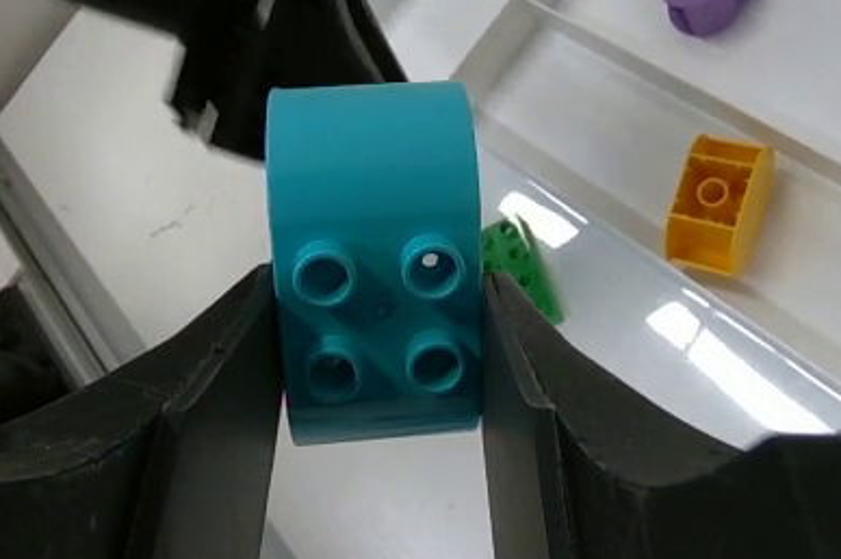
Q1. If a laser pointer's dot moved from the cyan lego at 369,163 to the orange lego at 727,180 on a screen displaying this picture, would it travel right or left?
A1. right

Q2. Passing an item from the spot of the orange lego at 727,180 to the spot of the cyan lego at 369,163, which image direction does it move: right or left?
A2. left

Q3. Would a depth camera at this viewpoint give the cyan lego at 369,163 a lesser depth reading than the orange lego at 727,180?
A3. yes

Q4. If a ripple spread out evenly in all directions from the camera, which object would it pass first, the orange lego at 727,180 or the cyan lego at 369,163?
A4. the cyan lego

